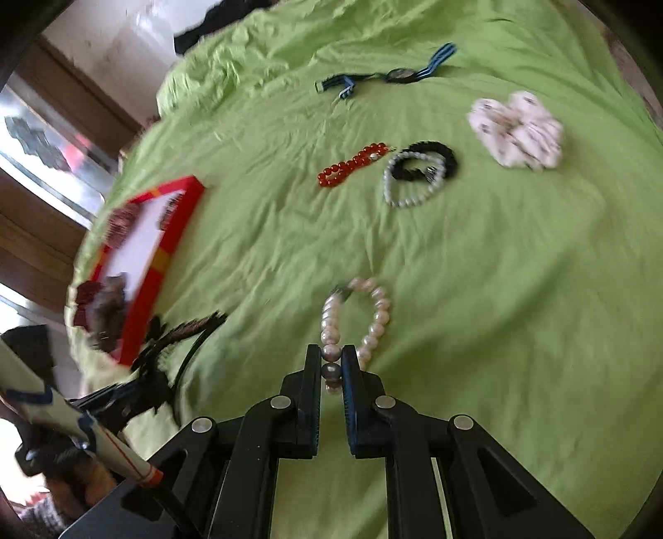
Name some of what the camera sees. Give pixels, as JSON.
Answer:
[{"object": "white pearl bracelet", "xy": [375, 319]}]

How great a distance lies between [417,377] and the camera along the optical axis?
13.4 cm

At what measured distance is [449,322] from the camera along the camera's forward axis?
13.8 cm

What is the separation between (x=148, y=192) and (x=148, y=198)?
0.020 metres

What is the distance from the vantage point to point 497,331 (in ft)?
0.405

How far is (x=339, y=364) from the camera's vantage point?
0.118 metres

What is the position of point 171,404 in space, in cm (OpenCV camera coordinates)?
(-14.9, 11.4, 19.2)

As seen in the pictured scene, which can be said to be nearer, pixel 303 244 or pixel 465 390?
pixel 465 390

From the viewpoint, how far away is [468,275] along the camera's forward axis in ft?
0.484

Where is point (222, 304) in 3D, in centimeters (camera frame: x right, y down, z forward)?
(-9.4, 1.7, 21.5)

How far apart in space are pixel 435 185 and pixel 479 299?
0.097 meters

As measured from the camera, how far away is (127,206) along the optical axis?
36.3 centimetres

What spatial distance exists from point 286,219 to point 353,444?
19.8 centimetres

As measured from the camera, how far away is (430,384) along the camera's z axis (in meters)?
0.130

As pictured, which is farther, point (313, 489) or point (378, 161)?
point (378, 161)

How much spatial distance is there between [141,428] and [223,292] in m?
0.198

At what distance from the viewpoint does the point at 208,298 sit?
0.224 metres

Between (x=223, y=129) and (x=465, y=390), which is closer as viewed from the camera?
(x=465, y=390)
